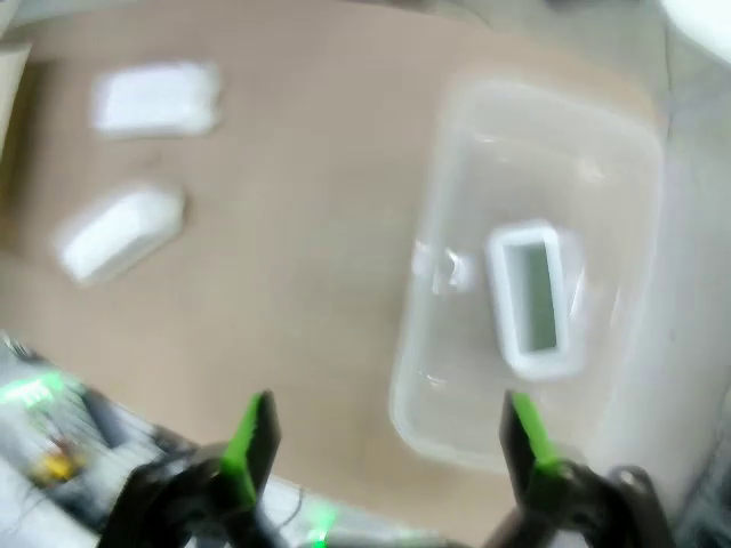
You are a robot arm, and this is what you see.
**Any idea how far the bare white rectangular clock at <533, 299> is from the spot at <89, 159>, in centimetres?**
59 centimetres

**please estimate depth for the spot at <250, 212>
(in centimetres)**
45 centimetres

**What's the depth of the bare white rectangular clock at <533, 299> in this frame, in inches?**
15 inches

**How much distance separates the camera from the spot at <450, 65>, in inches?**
16 inches

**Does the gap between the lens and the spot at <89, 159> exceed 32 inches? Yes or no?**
no

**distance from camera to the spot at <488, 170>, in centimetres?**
41 centimetres

